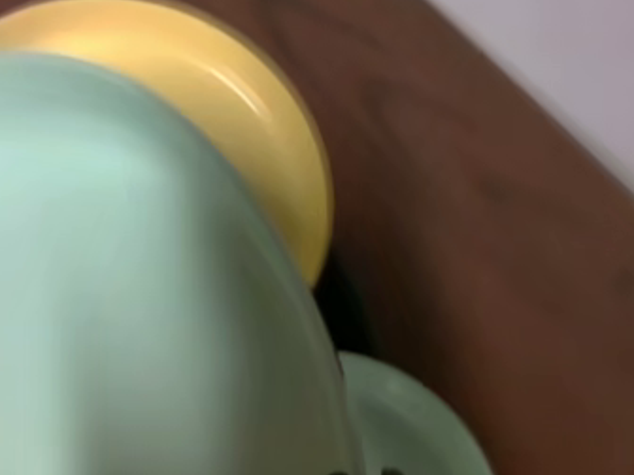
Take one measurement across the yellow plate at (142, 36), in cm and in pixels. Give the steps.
True size ≈ 15.9 cm
Opposite edges: (24, 7), (330, 193)
Size in pixels = sqrt((330 - 24)^2 + (193 - 7)^2) = 358 px
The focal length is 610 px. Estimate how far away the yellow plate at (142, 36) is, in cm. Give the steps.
Depth = focal length * true size / size in pixels = 610 * 15.9 / 358 = 27.1 cm
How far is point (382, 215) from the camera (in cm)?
37.8
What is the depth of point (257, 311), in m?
0.120
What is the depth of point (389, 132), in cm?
39.7
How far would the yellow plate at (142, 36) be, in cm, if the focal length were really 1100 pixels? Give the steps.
Depth = focal length * true size / size in pixels = 1100 * 15.9 / 358 = 48.9 cm
